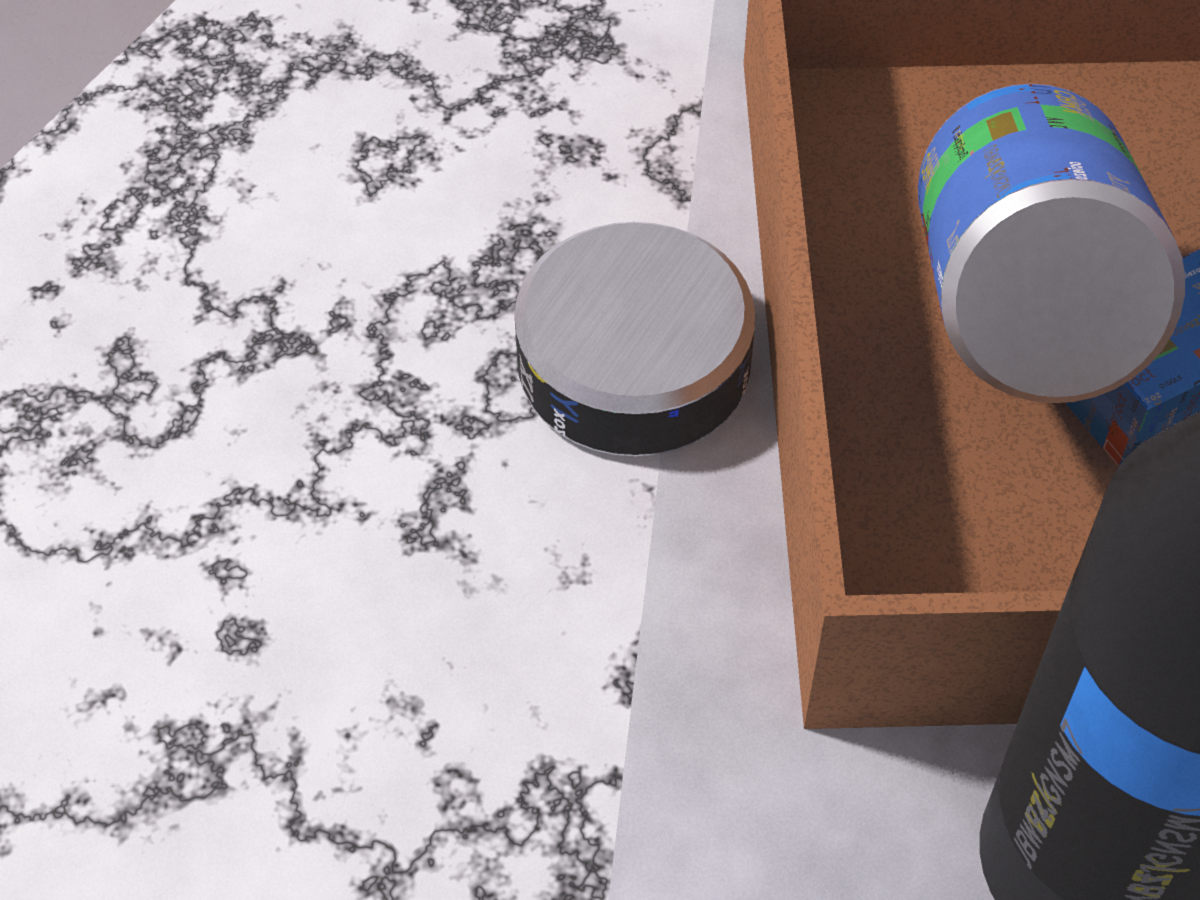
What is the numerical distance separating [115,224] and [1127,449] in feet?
1.271

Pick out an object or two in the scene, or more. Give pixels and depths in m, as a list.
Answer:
- can [1047, 246]: 0.610 m

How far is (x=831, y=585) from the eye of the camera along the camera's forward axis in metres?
0.599

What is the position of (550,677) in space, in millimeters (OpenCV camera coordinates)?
(-16, 75, 667)

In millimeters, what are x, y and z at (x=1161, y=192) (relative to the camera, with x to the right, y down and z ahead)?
(217, -100, 780)

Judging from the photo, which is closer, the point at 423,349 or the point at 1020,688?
the point at 1020,688

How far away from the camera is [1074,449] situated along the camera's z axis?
0.713 m

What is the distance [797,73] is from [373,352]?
214 millimetres

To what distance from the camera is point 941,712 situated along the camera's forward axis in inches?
25.51

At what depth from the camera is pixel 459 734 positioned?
2.149 ft

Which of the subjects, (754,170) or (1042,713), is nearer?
(1042,713)

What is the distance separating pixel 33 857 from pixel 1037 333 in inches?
13.91

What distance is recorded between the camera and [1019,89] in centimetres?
69.1

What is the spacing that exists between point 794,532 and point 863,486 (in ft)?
0.152

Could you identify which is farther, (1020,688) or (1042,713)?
(1020,688)

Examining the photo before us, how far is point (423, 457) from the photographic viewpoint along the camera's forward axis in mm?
716

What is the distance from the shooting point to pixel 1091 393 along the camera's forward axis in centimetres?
63.2

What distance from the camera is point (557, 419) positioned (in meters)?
0.709
